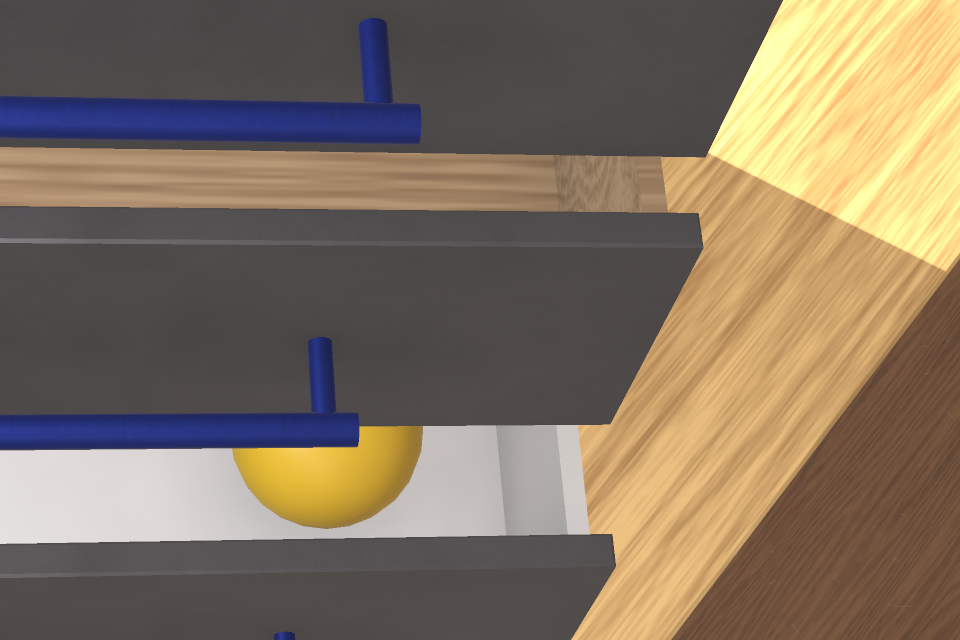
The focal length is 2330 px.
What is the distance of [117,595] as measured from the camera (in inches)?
31.05

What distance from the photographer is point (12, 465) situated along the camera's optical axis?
3.018 ft

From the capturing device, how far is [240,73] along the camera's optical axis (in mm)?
634

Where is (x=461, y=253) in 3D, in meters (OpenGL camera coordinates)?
(-0.005, 0.020, -0.688)

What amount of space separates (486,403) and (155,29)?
22.2 centimetres

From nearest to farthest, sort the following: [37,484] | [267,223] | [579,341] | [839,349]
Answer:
1. [267,223]
2. [579,341]
3. [37,484]
4. [839,349]

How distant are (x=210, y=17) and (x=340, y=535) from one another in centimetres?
36.1

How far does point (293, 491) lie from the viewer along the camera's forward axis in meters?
0.882

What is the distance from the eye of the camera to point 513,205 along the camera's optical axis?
2.770 feet

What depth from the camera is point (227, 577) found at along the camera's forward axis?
2.565 feet

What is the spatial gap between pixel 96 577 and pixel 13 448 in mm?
85

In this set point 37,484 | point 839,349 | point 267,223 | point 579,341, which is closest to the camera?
point 267,223

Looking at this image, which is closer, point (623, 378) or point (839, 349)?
point (623, 378)

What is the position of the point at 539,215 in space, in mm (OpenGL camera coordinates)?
(18, 31, -692)

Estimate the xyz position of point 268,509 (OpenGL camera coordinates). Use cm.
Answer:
(-8.4, -7.5, -93.0)

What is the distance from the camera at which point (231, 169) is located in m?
0.831

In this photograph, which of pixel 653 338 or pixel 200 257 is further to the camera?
pixel 653 338

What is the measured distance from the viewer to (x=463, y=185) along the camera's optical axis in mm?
844

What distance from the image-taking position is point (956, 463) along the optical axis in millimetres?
1948

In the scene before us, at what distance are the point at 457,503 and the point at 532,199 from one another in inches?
6.14

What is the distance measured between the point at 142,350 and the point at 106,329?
1.9 centimetres

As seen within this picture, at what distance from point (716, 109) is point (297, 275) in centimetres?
13.3
